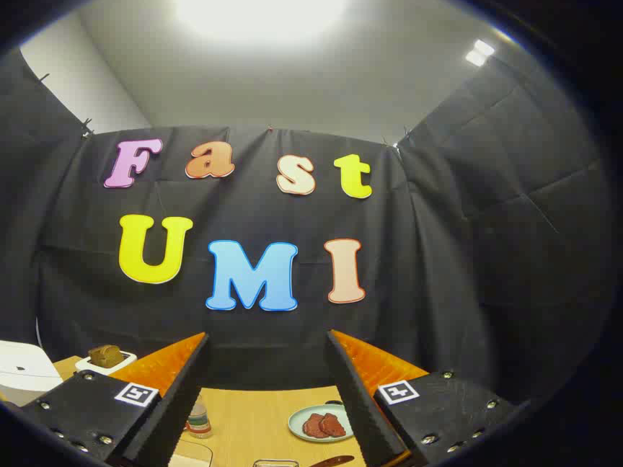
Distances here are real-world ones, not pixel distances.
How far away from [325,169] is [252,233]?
1.677ft

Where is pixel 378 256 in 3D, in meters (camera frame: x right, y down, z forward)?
(0.291, 0.108, 0.970)

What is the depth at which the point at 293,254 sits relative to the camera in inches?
35.08

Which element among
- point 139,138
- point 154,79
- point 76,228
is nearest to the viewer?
point 76,228

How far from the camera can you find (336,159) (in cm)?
112.5

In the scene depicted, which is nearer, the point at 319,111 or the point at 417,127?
the point at 417,127

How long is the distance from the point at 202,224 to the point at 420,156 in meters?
1.122

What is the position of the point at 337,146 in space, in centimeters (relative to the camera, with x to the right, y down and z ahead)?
(15.6, -53.2, 118.3)

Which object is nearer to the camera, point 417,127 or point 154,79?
point 417,127

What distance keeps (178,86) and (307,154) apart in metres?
2.191

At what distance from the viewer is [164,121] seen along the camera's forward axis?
2306mm

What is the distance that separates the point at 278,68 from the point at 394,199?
73.91 inches

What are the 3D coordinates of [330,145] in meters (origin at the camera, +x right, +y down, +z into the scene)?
(0.120, -0.534, 1.178)

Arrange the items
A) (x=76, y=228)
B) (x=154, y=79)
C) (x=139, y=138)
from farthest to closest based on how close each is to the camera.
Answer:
1. (x=154, y=79)
2. (x=139, y=138)
3. (x=76, y=228)

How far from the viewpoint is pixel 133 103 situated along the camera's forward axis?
70.66 inches

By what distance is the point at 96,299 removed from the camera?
596 mm

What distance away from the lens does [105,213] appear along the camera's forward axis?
0.697 m

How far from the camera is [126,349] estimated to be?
58.3 centimetres

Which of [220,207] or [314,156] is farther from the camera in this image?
[314,156]

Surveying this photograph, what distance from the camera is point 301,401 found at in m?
0.559

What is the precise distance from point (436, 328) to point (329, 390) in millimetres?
455

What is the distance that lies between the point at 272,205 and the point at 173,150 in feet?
1.949

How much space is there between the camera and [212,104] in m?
2.217
